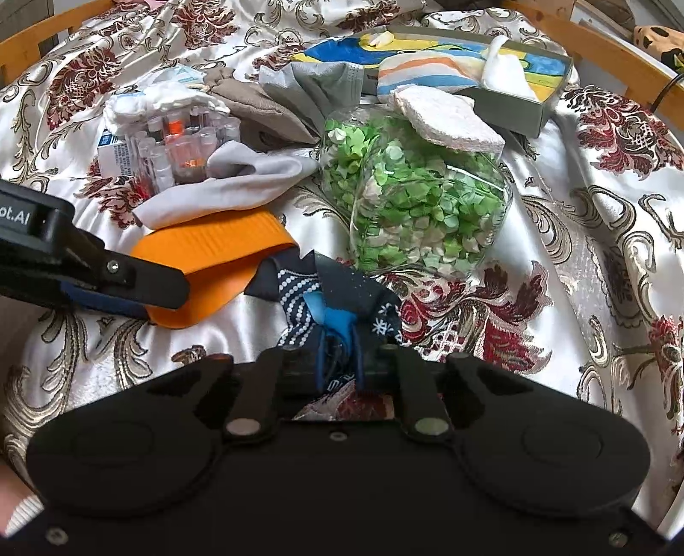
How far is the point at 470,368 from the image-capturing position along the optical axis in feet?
0.26

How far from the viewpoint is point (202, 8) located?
469 mm

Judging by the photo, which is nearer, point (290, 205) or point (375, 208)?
point (375, 208)

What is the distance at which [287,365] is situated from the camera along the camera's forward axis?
0.09 m

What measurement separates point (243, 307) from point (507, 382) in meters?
0.16

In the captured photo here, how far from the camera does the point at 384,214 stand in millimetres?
190

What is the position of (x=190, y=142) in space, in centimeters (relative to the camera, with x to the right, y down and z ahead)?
(-11.2, -8.8, 20.4)

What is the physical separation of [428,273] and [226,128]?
0.618ft

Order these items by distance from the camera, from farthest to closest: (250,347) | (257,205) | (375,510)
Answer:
(257,205)
(250,347)
(375,510)

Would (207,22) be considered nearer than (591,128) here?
No

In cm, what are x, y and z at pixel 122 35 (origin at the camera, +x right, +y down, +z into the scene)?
(-40.5, -41.9, 36.3)

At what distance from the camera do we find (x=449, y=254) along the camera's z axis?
0.680ft

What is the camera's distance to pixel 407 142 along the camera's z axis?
0.610 ft

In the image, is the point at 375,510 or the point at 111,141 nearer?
the point at 375,510

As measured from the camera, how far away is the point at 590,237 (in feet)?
0.69

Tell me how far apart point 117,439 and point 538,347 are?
182 mm

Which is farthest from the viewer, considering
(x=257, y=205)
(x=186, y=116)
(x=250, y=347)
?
(x=186, y=116)

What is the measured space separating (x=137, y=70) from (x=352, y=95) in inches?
16.35

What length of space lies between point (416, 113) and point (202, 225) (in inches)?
5.89

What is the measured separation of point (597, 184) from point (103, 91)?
2.162ft

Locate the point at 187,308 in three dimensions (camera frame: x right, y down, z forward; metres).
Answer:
(-0.092, 0.028, 0.174)

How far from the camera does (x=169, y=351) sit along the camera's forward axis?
6.40 inches

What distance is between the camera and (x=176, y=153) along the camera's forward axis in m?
0.20
